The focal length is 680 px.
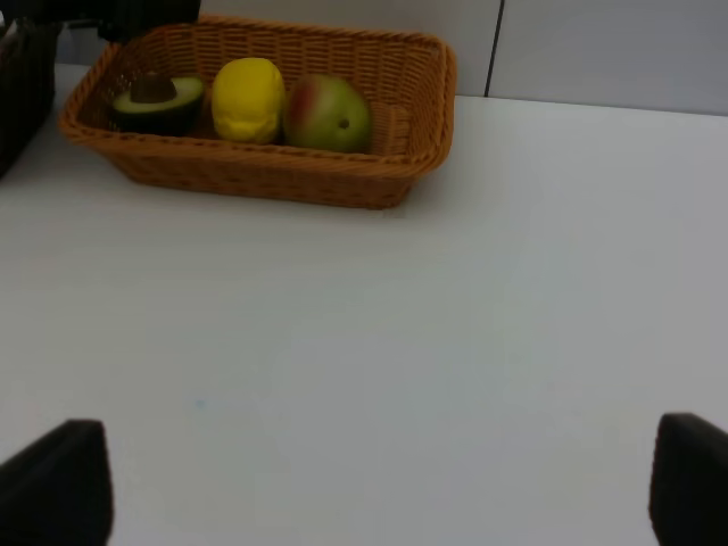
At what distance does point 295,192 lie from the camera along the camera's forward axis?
522mm

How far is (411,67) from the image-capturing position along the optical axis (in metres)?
0.598

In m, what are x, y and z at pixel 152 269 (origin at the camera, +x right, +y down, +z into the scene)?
(-0.147, -0.006, 0.486)

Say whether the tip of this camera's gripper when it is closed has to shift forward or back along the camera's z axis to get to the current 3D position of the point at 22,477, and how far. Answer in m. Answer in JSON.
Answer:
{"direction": "back", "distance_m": 0.025}

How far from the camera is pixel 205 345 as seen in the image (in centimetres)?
43.8

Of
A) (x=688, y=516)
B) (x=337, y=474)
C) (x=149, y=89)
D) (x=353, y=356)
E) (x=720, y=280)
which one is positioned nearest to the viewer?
(x=688, y=516)

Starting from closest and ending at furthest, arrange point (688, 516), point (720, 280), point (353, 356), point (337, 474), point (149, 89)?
point (688, 516), point (337, 474), point (353, 356), point (720, 280), point (149, 89)

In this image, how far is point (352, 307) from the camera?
18.20 inches

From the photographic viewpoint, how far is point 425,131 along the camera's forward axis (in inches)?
20.91

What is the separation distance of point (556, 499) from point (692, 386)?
122 millimetres

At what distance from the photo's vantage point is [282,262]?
49.2 cm

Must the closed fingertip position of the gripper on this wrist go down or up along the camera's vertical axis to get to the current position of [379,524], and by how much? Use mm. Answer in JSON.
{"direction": "down", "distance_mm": 97}

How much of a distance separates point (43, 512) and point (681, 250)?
498mm

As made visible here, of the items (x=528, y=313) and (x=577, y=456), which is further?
(x=528, y=313)

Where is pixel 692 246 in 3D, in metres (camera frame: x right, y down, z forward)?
(0.243, -0.023, 0.509)

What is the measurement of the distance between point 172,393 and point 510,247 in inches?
10.19

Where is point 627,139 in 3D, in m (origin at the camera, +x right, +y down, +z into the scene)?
(0.232, -0.121, 0.605)

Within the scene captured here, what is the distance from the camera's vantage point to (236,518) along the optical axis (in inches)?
14.07

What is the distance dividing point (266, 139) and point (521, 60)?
253 millimetres

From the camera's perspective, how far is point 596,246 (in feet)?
1.668

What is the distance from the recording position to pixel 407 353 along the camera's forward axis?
436 millimetres

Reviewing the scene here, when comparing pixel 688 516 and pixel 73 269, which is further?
pixel 73 269

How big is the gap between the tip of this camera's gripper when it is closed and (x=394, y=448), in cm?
27.6

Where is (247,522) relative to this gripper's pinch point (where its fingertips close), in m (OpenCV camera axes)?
(-0.063, 0.096, 0.236)

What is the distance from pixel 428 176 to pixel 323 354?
0.662ft

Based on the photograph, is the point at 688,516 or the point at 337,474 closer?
the point at 688,516

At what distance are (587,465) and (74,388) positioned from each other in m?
0.300
